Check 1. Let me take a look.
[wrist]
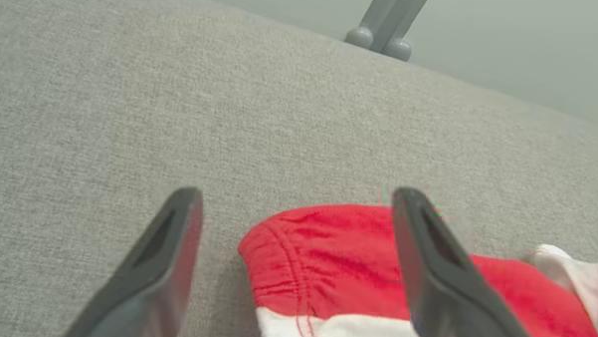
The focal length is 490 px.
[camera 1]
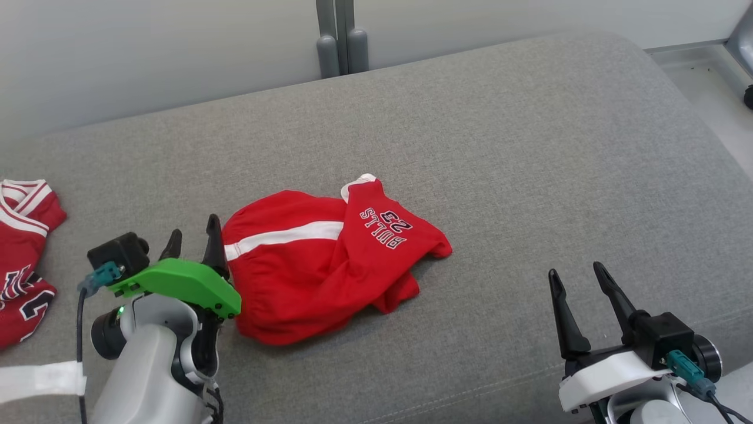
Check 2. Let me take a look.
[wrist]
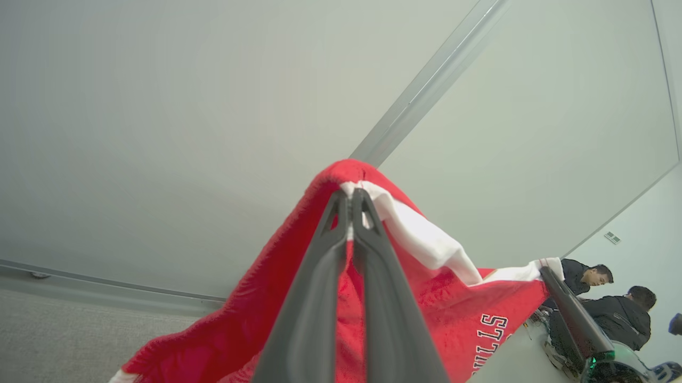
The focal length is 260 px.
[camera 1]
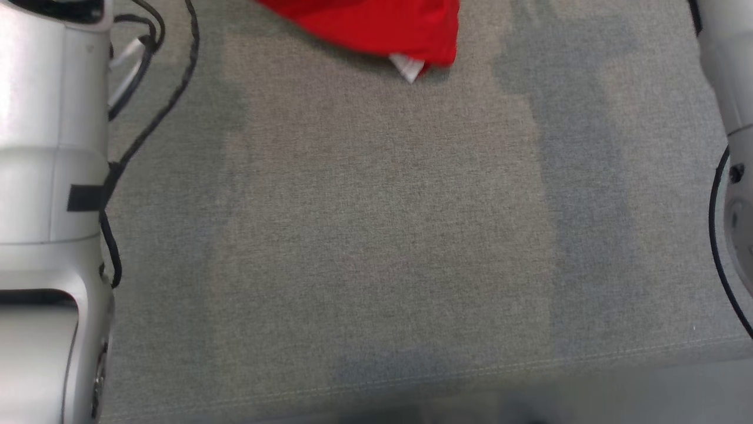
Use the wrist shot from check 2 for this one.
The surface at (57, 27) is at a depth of 0.287 meters.
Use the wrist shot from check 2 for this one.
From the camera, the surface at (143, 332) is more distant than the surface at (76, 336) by 0.059 meters.
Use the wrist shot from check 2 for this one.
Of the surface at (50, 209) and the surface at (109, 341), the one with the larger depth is the surface at (50, 209).
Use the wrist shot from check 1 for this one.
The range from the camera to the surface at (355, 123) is 0.318 meters.
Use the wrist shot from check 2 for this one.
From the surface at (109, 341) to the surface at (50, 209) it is 0.290 meters.
